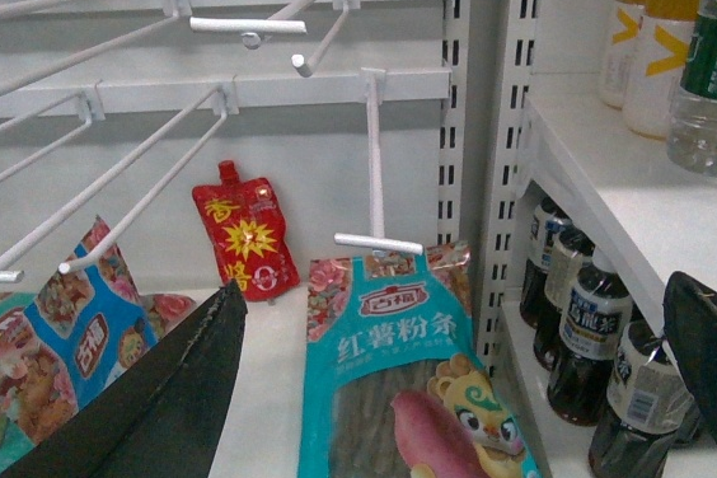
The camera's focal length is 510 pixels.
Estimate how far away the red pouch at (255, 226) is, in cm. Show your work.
Real size ≈ 8.9 cm
Edges: (211, 242), (283, 217)
Apparent size = √((283 − 211)² + (242 − 217)²) = 76 px
Depth = focal length × real size ÷ apparent size = 510 × 8.9 ÷ 76 = 59.7 cm
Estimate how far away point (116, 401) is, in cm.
6.9
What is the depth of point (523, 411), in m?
0.593
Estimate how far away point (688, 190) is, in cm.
37.3
